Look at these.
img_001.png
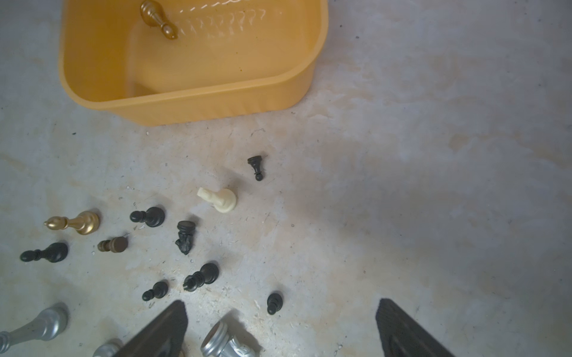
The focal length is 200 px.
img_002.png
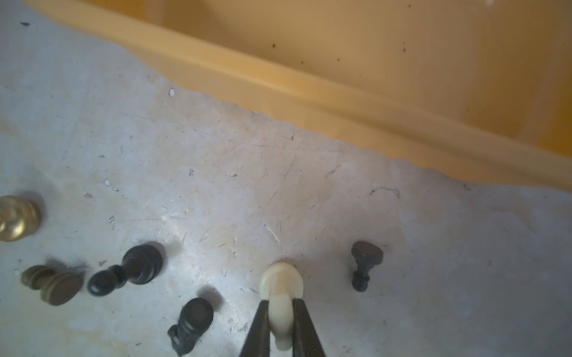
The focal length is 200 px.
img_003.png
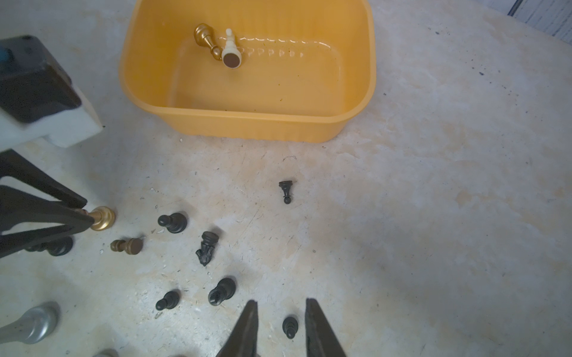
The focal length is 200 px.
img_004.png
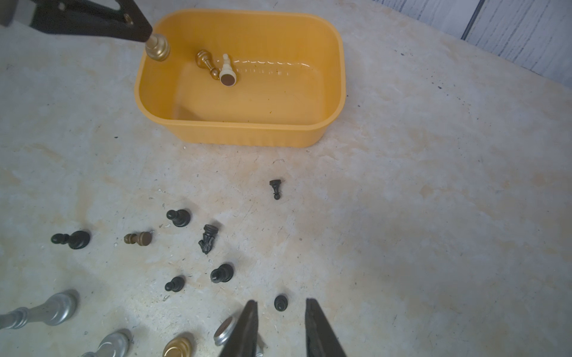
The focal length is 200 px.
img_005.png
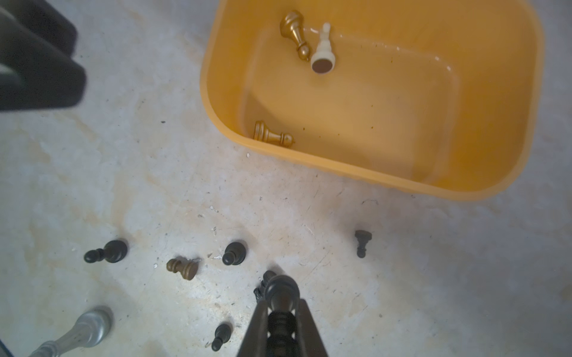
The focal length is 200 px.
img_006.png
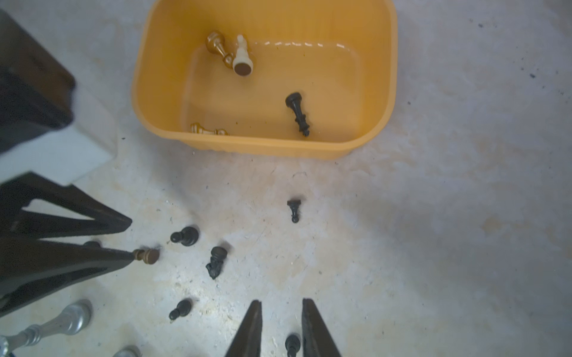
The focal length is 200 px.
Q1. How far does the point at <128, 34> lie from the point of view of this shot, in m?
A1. 0.286

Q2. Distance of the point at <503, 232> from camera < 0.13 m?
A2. No.

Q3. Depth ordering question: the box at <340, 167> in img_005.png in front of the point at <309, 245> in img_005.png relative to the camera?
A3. Yes.

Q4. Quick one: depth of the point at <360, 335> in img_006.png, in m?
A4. 0.201

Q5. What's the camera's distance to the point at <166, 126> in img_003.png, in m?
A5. 0.245

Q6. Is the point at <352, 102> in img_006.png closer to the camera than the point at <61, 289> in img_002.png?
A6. No.

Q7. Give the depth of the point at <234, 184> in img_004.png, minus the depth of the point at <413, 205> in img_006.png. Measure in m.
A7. 0.055

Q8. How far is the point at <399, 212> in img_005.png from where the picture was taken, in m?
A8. 0.203

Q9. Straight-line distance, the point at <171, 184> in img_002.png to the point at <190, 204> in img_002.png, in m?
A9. 0.016

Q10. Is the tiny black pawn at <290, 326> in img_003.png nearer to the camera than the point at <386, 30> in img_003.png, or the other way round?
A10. tiny black pawn at <290, 326> in img_003.png

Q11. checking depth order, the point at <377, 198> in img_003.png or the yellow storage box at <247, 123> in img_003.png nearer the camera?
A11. yellow storage box at <247, 123> in img_003.png

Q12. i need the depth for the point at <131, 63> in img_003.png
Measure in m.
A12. 0.193

